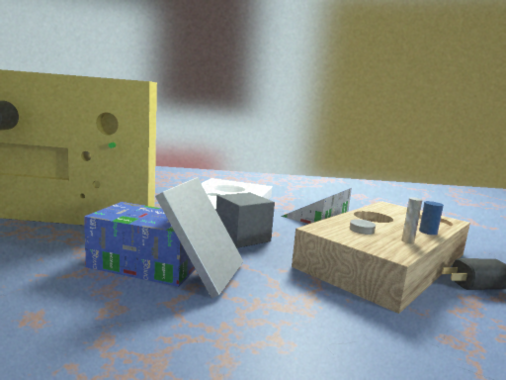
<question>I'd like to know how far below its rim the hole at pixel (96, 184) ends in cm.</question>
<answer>0.4 cm</answer>
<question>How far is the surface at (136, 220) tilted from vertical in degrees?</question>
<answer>89 deg</answer>
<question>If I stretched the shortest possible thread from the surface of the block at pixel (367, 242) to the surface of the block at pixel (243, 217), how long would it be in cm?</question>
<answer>5.7 cm</answer>
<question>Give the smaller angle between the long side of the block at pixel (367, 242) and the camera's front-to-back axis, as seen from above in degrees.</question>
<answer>42 deg</answer>
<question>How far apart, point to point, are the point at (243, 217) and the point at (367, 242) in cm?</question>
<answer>13.1 cm</answer>
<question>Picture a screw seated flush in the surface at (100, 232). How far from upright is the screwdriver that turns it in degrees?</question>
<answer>90 deg</answer>
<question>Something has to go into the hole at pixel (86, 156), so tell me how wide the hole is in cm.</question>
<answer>1.1 cm</answer>
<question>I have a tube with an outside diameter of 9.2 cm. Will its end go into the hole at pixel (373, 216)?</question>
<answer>No</answer>
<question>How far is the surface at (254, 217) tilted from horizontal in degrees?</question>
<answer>90 deg</answer>
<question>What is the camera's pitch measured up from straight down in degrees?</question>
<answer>77 deg</answer>
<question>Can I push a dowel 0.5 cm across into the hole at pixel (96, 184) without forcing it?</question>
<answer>Yes</answer>
